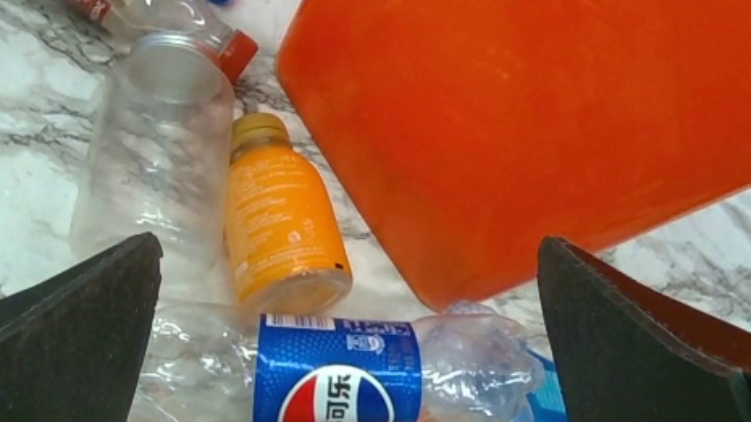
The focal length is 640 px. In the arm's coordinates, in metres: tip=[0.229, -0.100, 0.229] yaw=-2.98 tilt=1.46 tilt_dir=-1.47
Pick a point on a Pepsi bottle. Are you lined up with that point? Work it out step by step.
Pepsi bottle: at (226, 377)
Going straight down, the gripper lands at: (173, 404)
Offset right in the picture: about 0.020 m
Offset up in the picture: about 0.012 m
Picture right, in the arm's axes = (cos(yaw), sin(yaw)) = (cos(-2.98), sin(-2.98)) = (-0.987, -0.161)
Picture up, in the arm's axes = (-sin(yaw), cos(yaw)) = (0.161, -0.987)
Move = offset right * picture right + offset up * picture up = 0.020 * (-0.987, -0.161) + 0.012 * (0.161, -0.987) = (-0.018, -0.015) m
Target = tip + move = (0.229, -0.100) + (-0.018, -0.015) = (0.211, -0.115) m
Length of the move = sqrt((-0.018)^2 + (-0.015)^2) = 0.023 m
Lined up (within 0.02 m)? 0.023 >= 0.02, so no
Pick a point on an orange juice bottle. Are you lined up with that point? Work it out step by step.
Orange juice bottle: at (291, 267)
Going straight down, the gripper lands at: (173, 404)
Offset right in the picture: about 0.043 m
Offset up in the picture: about 0.066 m
Picture right, in the arm's axes = (cos(yaw), sin(yaw)) = (cos(-2.98), sin(-2.98)) = (-0.987, -0.161)
Picture up, in the arm's axes = (-sin(yaw), cos(yaw)) = (0.161, -0.987)
Move = offset right * picture right + offset up * picture up = 0.043 * (-0.987, -0.161) + 0.066 * (0.161, -0.987) = (-0.032, -0.072) m
Target = tip + move = (0.229, -0.100) + (-0.032, -0.072) = (0.197, -0.172) m
Length of the move = sqrt((-0.032)^2 + (-0.072)^2) = 0.079 m
Lined up (within 0.02 m)? 0.079 >= 0.02, so no
